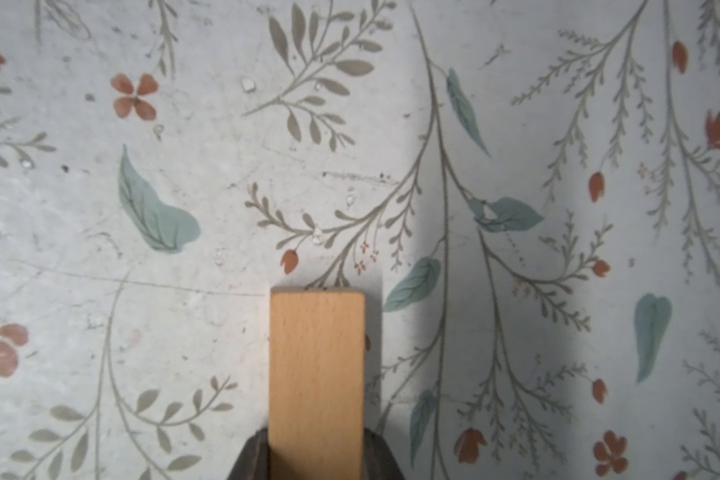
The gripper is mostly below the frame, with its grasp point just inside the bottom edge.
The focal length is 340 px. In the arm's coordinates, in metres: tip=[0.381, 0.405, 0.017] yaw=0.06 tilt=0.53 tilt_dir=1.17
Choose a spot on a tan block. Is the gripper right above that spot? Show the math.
Tan block: at (315, 364)
Where the gripper would land: (321, 455)
Offset right in the image ≈ -0.003 m
Offset up in the image ≈ 0.026 m
Image right, in the arm's axes = (cos(yaw), sin(yaw)) = (cos(0.06), sin(0.06)) = (0.998, 0.060)
Image up, in the arm's axes = (-sin(yaw), cos(yaw)) = (-0.060, 0.998)
Move = offset right * image right + offset up * image up = -0.003 * (0.998, 0.060) + 0.026 * (-0.060, 0.998) = (-0.005, 0.026) m
Target = tip + move = (0.381, 0.405) + (-0.005, 0.026) = (0.376, 0.431) m
Length of the move = sqrt((-0.005)^2 + 0.026^2) = 0.026 m
Lined up (within 0.02 m)? 0.026 >= 0.02, so no
